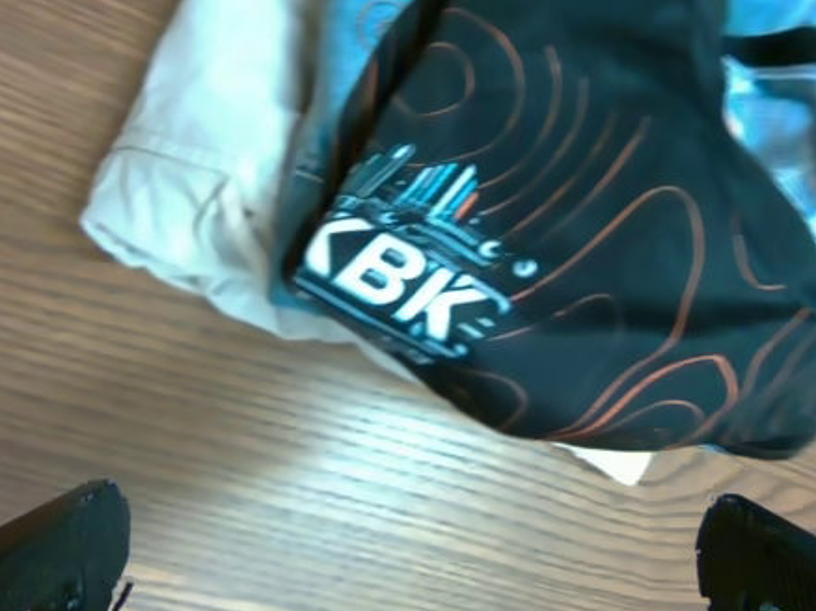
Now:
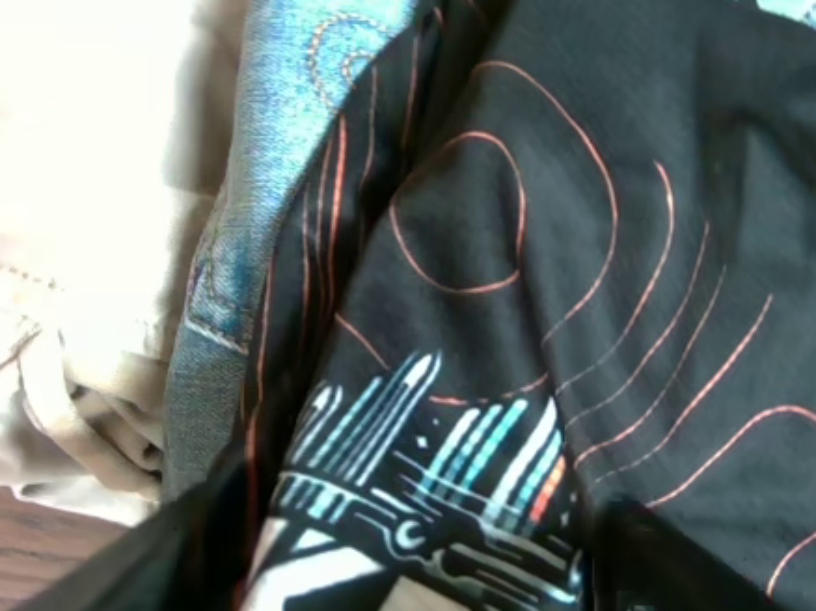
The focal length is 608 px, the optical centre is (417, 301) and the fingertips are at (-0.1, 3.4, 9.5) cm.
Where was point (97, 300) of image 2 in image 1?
[255, 164]
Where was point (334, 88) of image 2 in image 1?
[372, 40]
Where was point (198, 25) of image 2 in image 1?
[295, 16]
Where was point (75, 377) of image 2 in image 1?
[246, 205]
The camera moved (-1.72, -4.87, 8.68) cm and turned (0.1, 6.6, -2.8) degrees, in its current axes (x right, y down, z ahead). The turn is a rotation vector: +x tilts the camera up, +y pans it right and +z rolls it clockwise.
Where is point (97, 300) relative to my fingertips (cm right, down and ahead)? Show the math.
In image 1: (255, 164)
Lens distortion: small
Without the rotation = (255, 164) rotated by (-0.1, -6.6, 2.8) degrees = (185, 150)
Disparity in y = 150 - 300 = -150 px
Pixels from centre = 150 - 301 = -151 px
Depth = (focal length · move down - pixels from centre · move ahead) / disparity = (608 · (-4.87) - (-151) · 8.68) / (-150) = (-2960.96 - (-1310.68)) / (-150) = -1650.28 / (-150) = 11.0 cm
Right of the camera = (x - centre x) · depth / focal length = (97 - 417) · 11.0 / 608 = -5.8 cm
Down from the camera = (y - centre y) · depth / focal length = (300 - 301) · 11.0 / 608 = 0.0 cm
Offset = (right, down, depth) - fingertips = (-5.8, 0.0, 11.0) - (-0.1, 3.4, 9.5) = (-5.7, -3.4, 1.5) cm
Between the fingers? no
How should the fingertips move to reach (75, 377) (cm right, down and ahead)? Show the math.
In image 1: (246, 205)
Lens distortion: small
Without the rotation = (246, 205) rotated by (-0.1, -6.6, 2.8) degrees = (173, 192)
Disparity in y = 192 - 377 = -185 px
Pixels from centre = 192 - 301 = -109 px
Depth = (focal length · move down - pixels from centre · move ahead) / disparity = (608 · (-4.87) - (-109) · 8.68) / (-185) = (-2960.96 - (-946.12)) / (-185) = -2014.84 / (-185) = 10.9 cm
Right of the camera = (x - centre x) · depth / focal length = (75 - 417) · 10.9 / 608 = -6.1 cm
Down from the camera = (y - centre y) · depth / focal length = (377 - 301) · 10.9 / 608 = 1.4 cm
Offset = (right, down, depth) - fingertips = (-6.1, 1.4, 10.9) - (-0.1, 3.4, 9.5) = (-6.0, -2.0, 1.4) cm
Between the fingers? no
